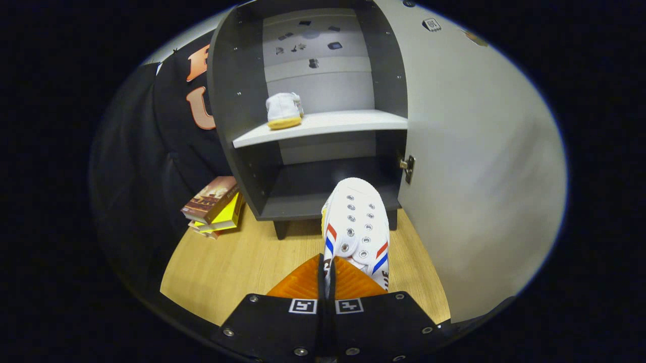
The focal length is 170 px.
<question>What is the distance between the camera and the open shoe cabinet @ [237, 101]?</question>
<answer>Roughly 0.258 m.</answer>
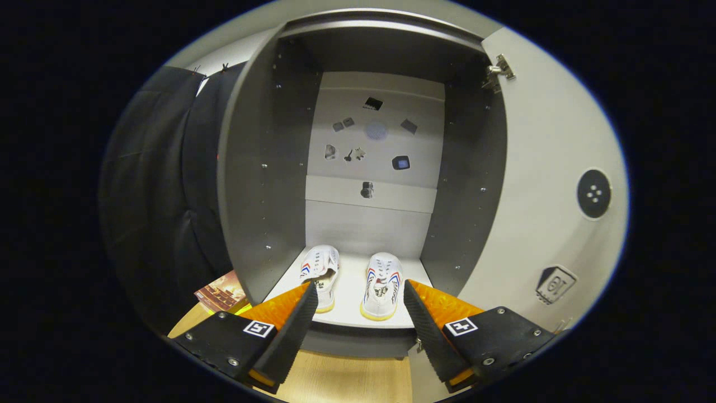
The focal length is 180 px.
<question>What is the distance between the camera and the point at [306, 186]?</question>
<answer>Roughly 0.468 m.</answer>
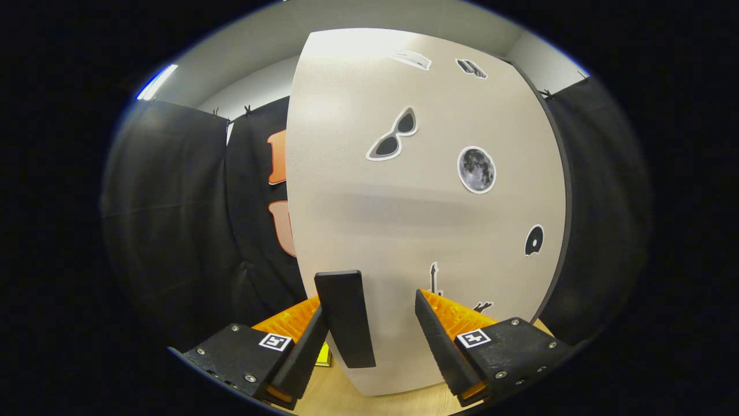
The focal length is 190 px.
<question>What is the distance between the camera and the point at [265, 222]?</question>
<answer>Roughly 0.765 m.</answer>
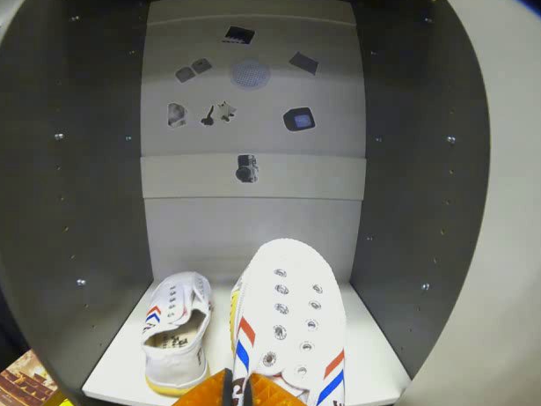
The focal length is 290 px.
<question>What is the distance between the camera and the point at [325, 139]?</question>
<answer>Roughly 0.428 m.</answer>
